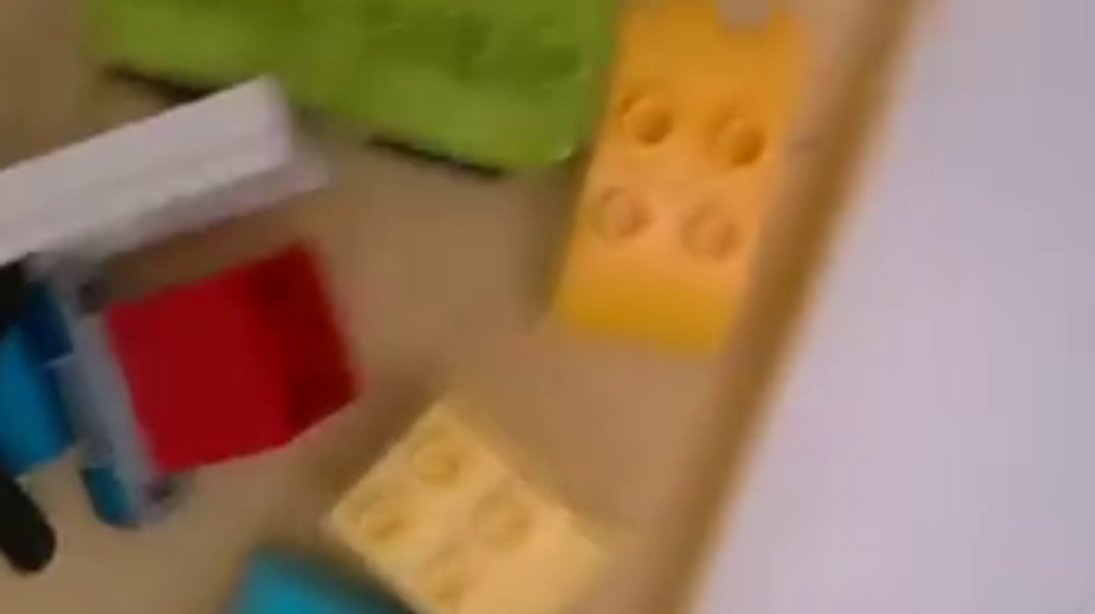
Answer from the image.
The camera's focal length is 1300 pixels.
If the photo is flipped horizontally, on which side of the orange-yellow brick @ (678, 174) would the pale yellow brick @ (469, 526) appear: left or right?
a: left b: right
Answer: b
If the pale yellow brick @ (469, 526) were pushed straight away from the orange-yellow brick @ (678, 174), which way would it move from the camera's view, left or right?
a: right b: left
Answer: b
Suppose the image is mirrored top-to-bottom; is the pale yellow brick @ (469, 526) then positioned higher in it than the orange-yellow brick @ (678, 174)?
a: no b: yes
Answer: b
